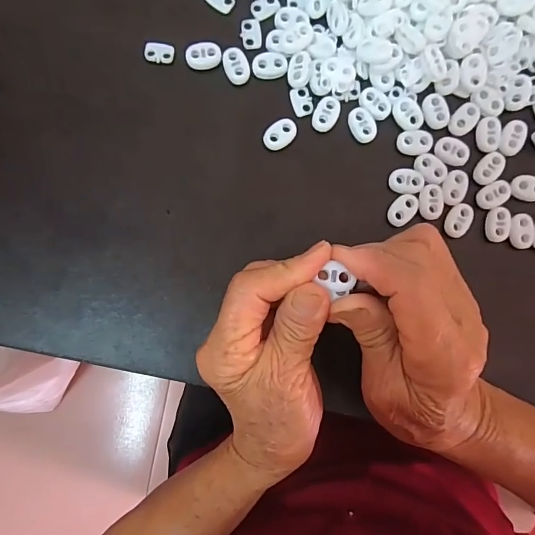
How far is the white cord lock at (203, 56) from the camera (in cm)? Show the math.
Endpoints: (185, 56), (221, 56)
True size ≈ 2.4 cm
Size in the image = 221 − 185 = 36 px
Focal length ≈ 430 px
Depth = focal length × true size ÷ size in the image = 430 × 2.4 ÷ 36 = 28.7 cm
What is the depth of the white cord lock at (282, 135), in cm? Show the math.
Endpoints: (265, 147), (295, 123)
True size ≈ 2.5 cm
Size in the image = √((295 − 265)² + (147 − 123)²) = 38 px
Depth = focal length × true size ÷ size in the image = 430 × 2.5 ÷ 38 = 28.3 cm
